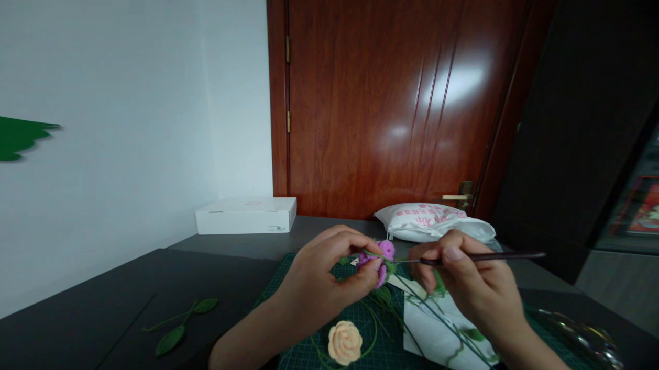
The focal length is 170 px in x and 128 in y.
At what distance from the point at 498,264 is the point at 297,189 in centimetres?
84.8

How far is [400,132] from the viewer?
0.74 meters

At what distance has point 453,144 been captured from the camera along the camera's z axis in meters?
0.72

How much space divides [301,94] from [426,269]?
0.94m

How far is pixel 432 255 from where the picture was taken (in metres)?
0.15

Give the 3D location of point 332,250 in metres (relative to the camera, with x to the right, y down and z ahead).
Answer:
(0.003, 0.079, 0.153)

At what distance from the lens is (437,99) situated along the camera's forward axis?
685 mm

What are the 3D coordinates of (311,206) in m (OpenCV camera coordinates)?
(-0.101, 0.156, 0.933)

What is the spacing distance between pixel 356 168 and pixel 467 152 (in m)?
0.51

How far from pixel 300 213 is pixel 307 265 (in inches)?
33.21

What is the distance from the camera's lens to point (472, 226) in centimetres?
52.1

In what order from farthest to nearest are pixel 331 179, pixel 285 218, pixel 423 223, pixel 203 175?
pixel 203 175 > pixel 331 179 > pixel 285 218 > pixel 423 223

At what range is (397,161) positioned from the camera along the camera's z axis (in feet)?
2.57

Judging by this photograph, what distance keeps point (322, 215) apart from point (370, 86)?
0.85m

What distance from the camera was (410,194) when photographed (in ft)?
2.66

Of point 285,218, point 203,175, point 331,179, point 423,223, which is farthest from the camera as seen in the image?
point 203,175

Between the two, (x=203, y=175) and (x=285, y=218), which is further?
(x=203, y=175)

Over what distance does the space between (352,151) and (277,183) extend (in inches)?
18.01

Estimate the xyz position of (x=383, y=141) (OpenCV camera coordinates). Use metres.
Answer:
(0.257, -0.270, 0.767)

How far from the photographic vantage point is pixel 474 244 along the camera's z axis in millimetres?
154

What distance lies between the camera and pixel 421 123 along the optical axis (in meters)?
0.72

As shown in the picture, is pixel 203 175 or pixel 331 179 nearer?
pixel 331 179
